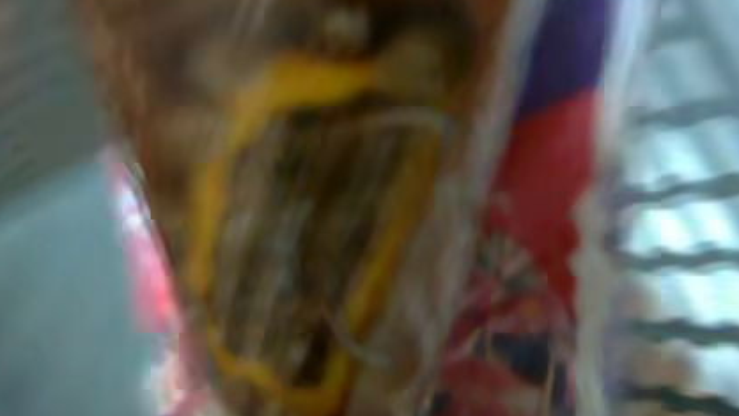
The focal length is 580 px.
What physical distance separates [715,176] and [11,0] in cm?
27.7

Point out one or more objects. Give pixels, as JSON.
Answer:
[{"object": "brown snack packet", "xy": [321, 183]}]

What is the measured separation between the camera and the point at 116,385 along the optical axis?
322 mm

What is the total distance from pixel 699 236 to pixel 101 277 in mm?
316

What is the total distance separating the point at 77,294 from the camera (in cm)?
32.5

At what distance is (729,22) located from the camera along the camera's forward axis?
23.3cm

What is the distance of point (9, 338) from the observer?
1.001ft

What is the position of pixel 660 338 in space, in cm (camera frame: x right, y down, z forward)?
(13.6, 6.1, 28.0)

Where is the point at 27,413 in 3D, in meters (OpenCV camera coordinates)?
(-0.188, 0.113, 0.303)

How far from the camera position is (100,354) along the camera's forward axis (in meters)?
0.323

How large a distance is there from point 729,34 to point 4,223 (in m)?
0.366

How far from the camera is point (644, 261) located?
11.34 inches

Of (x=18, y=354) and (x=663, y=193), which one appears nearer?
(x=663, y=193)

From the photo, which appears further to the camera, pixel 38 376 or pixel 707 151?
pixel 38 376

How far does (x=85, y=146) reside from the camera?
0.319m

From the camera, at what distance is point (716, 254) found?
266 mm

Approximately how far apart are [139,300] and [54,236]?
0.062 metres
